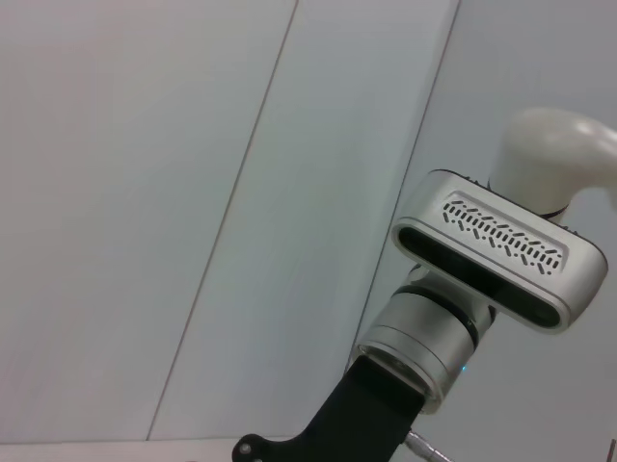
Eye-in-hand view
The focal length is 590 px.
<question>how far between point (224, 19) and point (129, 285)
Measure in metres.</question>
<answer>0.274 metres.</answer>
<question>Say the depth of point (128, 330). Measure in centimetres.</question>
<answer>57.8 centimetres.</answer>
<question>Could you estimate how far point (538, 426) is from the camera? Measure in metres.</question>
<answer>0.782 metres.</answer>
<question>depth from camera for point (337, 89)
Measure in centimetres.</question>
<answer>74.7 centimetres.</answer>
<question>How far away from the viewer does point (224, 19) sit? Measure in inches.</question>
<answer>22.6 inches.</answer>
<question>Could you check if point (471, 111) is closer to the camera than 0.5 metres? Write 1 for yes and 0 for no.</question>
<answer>0</answer>
